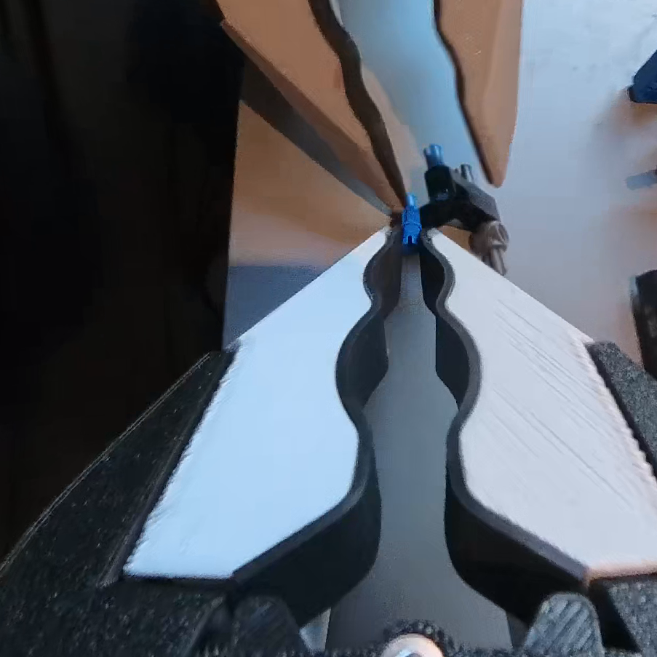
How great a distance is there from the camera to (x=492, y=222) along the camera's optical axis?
163 millimetres

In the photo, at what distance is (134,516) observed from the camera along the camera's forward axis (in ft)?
0.24

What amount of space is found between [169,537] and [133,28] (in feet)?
0.86

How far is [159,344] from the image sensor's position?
25.2cm

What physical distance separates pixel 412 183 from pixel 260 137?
0.153 ft

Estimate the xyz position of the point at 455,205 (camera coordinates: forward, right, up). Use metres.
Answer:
(0.157, 0.036, 0.035)

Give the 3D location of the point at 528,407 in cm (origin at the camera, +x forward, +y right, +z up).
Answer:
(8.2, 2.9, -1.1)

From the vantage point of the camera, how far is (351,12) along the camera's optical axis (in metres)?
0.19

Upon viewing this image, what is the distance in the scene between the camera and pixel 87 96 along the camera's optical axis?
0.869ft

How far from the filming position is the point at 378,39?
0.18 metres

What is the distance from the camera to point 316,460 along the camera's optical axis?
3.09 inches

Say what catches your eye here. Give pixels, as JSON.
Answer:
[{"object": "small blue pin", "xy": [409, 229]}]

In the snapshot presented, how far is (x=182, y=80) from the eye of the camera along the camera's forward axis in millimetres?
271
